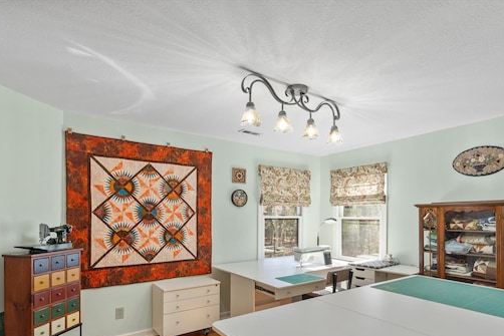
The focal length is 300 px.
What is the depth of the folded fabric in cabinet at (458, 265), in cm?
296.7
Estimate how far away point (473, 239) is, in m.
2.90
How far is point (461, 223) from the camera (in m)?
2.96
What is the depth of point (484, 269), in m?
2.81
